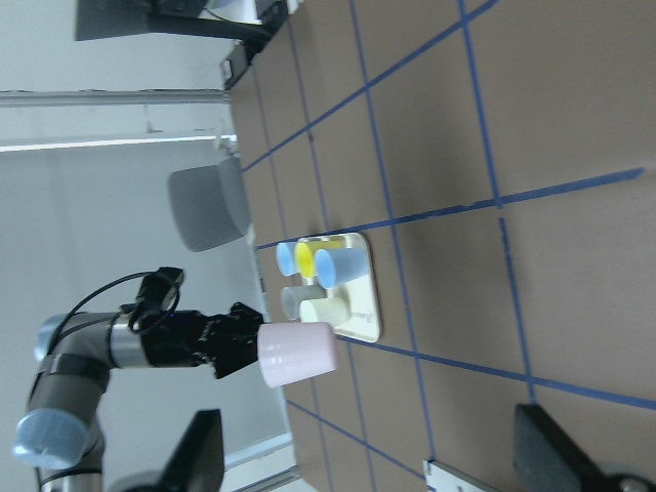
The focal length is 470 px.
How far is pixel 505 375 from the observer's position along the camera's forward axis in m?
0.694

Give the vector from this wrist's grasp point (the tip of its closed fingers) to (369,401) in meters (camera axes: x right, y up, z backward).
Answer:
(0.068, -0.292, -0.894)

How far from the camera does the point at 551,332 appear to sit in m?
0.610

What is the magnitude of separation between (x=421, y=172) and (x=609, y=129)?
309 mm

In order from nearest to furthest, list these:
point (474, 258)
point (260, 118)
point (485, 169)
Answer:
point (485, 169)
point (474, 258)
point (260, 118)

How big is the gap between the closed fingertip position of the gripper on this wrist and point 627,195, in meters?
0.468

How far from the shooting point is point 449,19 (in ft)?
2.201

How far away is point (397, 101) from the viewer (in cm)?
80.3

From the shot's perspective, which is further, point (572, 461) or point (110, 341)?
point (110, 341)

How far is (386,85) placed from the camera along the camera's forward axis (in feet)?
2.680

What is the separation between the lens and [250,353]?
0.595 meters

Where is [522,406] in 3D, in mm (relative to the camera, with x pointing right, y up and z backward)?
(56, -48, -140)

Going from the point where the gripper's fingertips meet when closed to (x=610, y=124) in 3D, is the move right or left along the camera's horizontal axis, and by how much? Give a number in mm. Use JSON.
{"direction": "right", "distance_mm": 286}

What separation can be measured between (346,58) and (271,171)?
0.468 metres

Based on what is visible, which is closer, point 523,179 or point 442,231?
point 523,179

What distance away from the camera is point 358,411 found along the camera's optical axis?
1094 mm

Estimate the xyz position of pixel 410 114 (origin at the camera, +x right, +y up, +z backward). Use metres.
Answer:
(0.126, 0.211, -0.779)

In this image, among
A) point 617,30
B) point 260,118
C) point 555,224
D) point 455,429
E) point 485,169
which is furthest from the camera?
point 260,118

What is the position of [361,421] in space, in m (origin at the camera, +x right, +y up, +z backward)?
(0.063, -0.414, -1.095)

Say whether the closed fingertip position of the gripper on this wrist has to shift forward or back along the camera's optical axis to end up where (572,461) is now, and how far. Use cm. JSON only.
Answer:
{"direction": "back", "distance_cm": 4.7}

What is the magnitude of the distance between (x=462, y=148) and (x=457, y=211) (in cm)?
9.5

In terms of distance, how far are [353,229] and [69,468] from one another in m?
0.631

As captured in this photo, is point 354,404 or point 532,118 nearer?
point 532,118

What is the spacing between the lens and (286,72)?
111.7 centimetres

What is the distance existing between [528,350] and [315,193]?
1.970 feet

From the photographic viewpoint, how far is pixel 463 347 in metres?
0.763
